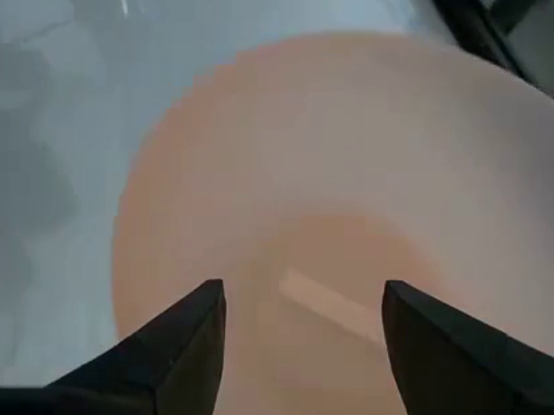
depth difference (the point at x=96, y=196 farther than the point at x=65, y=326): 2.7 cm.
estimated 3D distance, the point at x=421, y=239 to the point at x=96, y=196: 13.7 cm.
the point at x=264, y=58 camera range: 16.7 cm.
